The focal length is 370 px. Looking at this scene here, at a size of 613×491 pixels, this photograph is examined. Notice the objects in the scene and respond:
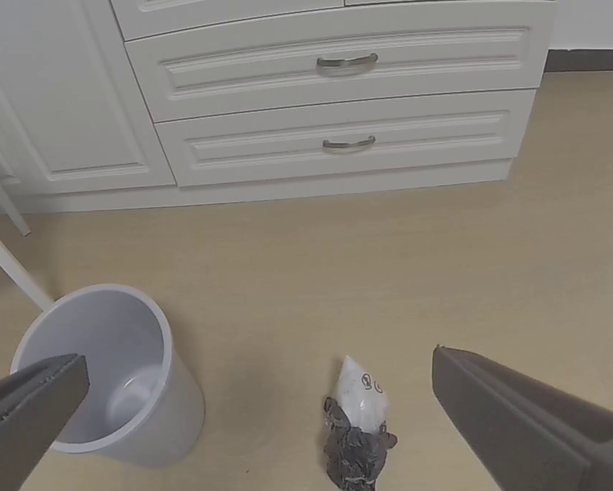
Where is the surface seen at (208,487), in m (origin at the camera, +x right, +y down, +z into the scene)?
(-0.137, 0.377, 0.530)

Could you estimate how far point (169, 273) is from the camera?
78.9 centimetres

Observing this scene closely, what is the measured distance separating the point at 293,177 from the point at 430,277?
36.0 centimetres

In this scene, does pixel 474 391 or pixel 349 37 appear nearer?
pixel 474 391

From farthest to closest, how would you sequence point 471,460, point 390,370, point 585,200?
point 585,200, point 390,370, point 471,460

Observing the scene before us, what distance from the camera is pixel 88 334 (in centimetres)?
51.9

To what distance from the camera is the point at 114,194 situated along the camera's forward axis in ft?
2.838

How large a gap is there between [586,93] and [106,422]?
1.638 m

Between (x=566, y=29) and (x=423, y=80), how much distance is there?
37.05 inches

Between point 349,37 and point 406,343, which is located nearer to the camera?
point 349,37

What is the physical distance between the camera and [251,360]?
0.663 metres

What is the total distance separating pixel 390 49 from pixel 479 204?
0.428m

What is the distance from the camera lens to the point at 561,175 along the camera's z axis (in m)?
0.879

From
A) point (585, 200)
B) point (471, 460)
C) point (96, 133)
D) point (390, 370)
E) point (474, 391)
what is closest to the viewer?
point (474, 391)

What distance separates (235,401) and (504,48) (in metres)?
0.783

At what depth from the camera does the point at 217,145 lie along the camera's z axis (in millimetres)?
754

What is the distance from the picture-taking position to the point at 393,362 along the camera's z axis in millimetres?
644

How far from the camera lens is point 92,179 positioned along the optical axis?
820 mm

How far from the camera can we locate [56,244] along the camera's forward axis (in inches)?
33.65

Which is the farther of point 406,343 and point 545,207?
point 545,207

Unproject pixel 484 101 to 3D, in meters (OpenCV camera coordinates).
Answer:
(0.366, -0.272, 0.692)

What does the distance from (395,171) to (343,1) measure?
15.91 inches

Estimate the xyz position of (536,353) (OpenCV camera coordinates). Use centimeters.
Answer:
(40.5, 20.0, 62.3)
